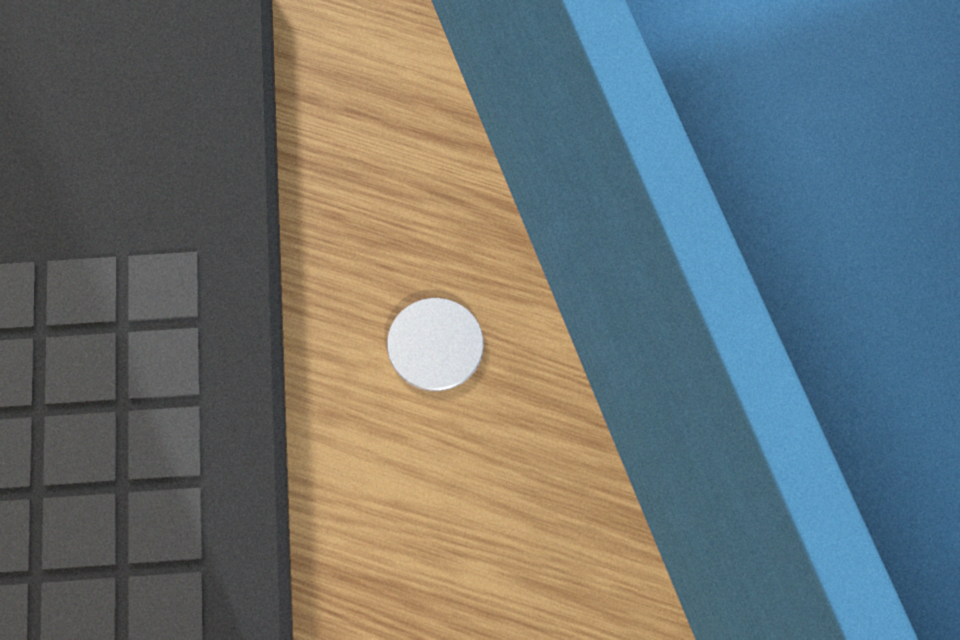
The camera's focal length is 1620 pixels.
### Can you estimate how far pixel (617, 412) is from the coin at (435, 344)?
1. 0.6in
2. 3.6in
3. 1.9in
4. 1.1in
3. 1.9in

### What distance is the coin at (435, 344) from the camera at?
1. 7.5in
2. 31.1in
3. 15.2in
3. 15.2in

### Find the real distance, not the image one, between pixel (75, 356) and pixel (109, 559).
1. 5.4in
2. 3.2in
3. 1.9in
3. 1.9in

### What's the depth to pixel (178, 139)?
1. 27.1in
2. 15.5in
3. 8.9in
2. 15.5in

### Distance of pixel (75, 356) from the lens?
1. 14.7in
2. 8.5in
3. 4.9in
1. 14.7in

### Which has more distance from the camera: pixel (617, 412) or pixel (729, 288)?
1. pixel (729, 288)
2. pixel (617, 412)
2. pixel (617, 412)

### the camera and pixel (109, 559) more than 20in apart?
1. Yes
2. No
2. No

### how far apart pixel (658, 452) and pixel (178, 139)
1. 5.6in
2. 11.7in
1. 5.6in

